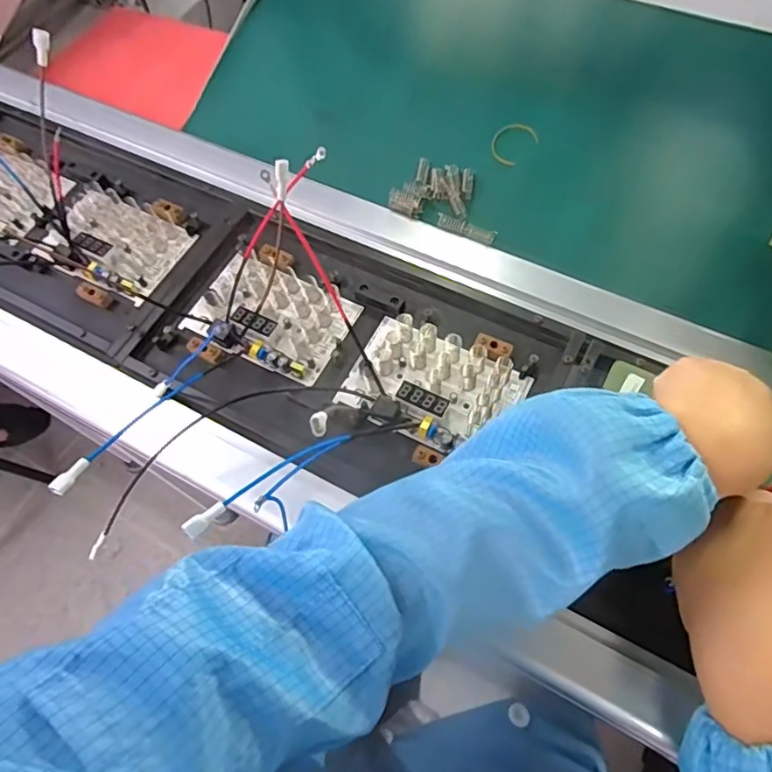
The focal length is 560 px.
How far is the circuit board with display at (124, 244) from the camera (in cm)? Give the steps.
Edges: (67, 208), (171, 271)
Physical span ≈ 11.6 cm
Apparent span = √((171 − 67)² + (271 − 208)²) = 122 px
Distance = focal length × physical span ÷ apparent span = 560 × 11.6 ÷ 122 = 53.2 cm
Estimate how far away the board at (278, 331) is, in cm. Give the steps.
Edges: (208, 286), (338, 345)
Physical span ≈ 12.3 cm
Apparent span = √((338 − 208)² + (345 − 286)²) = 143 px
Distance = focal length × physical span ÷ apparent span = 560 × 12.3 ÷ 143 = 48.2 cm
